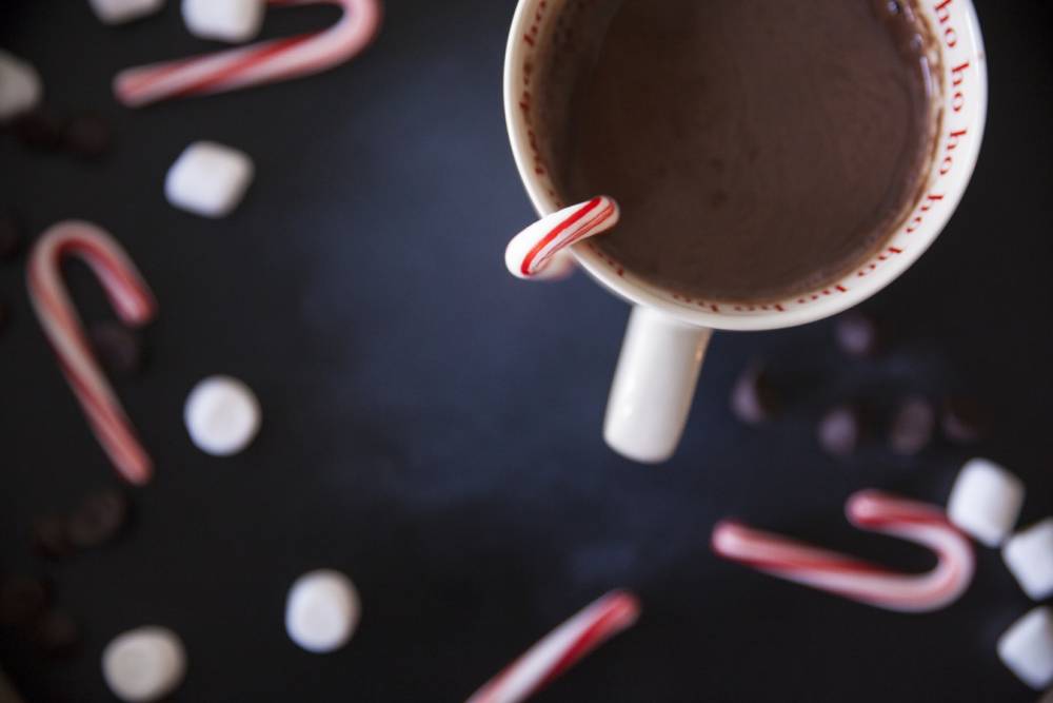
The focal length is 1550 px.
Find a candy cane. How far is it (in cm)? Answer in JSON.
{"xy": [75, 338], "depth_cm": 35.3}
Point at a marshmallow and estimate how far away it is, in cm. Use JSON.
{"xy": [209, 179], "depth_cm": 35.3}
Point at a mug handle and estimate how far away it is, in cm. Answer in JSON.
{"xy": [654, 386], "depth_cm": 31.2}
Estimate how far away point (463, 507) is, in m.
0.35
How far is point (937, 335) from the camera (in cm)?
35.4
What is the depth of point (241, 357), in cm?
35.6
